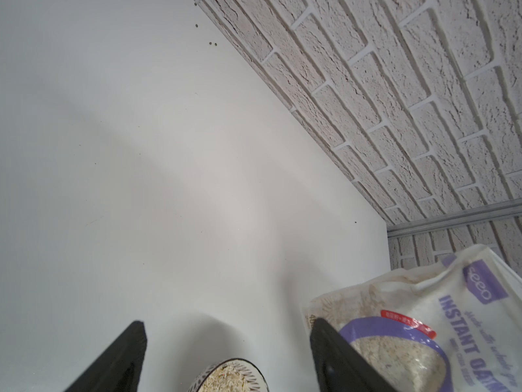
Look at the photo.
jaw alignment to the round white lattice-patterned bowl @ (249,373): right by 1 inch, down by 7 inches
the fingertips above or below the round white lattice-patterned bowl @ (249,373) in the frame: above
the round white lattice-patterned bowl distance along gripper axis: 3 inches
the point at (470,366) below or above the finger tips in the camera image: below
